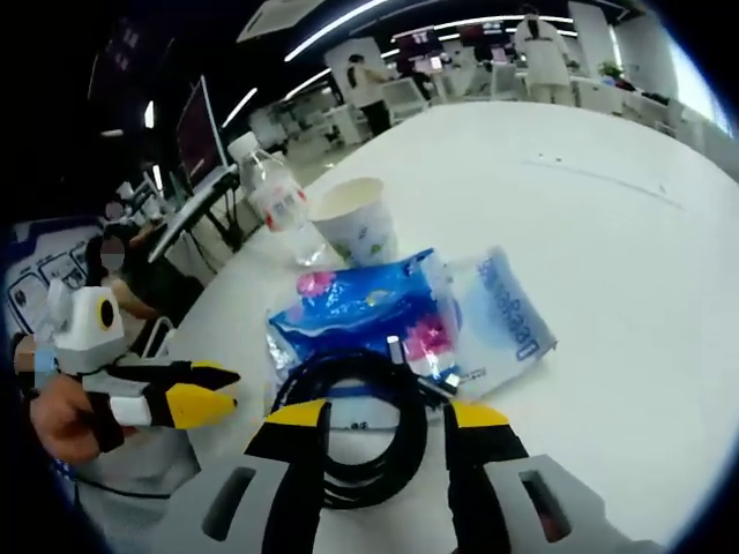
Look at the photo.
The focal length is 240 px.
(1) I'd like to know which is nearer the camera: the point at (269, 249) or the point at (288, 182). Return JSON.
Solution: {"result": "point at (288, 182)"}
(2) Give the depth of the point at (363, 130) relative to the camera. Use centimeters. Return JSON.
Solution: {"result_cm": 316.6}
(3) Length of the straight line joining the point at (222, 181) and the point at (269, 249)? Use centimeters. Return JSON.
Solution: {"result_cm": 19.4}
(4) Which object, the point at (390, 420) or the point at (200, 154), has more distance to the camera? Return JSON.
Solution: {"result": "point at (200, 154)"}
(5) what is distance of the point at (442, 479) to the camera
Use centimeters. Return JSON.
Solution: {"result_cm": 11.0}
(6) What is the distance between the point at (442, 479) and the point at (288, 182), measured point to point? Use centimeters. Return JSON.
Solution: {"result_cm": 29.2}
(7) Camera distance of the point at (222, 181)? Use centimeters. Return JSON.
Solution: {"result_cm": 37.8}
